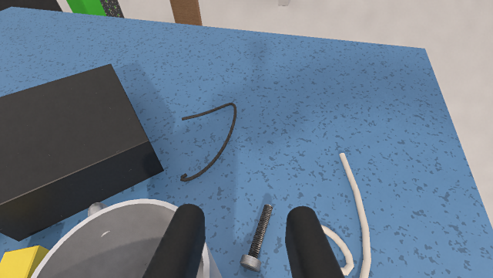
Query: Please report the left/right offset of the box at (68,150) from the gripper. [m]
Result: Left 0.189 metres.
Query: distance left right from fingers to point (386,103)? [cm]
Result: Right 21.7 centimetres.
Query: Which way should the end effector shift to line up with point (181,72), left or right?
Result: Left.
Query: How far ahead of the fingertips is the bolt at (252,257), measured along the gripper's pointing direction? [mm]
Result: 85 millimetres.
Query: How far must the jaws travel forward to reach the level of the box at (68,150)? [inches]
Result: 5.9 inches.
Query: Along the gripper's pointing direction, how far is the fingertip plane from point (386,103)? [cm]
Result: 28.8 centimetres.
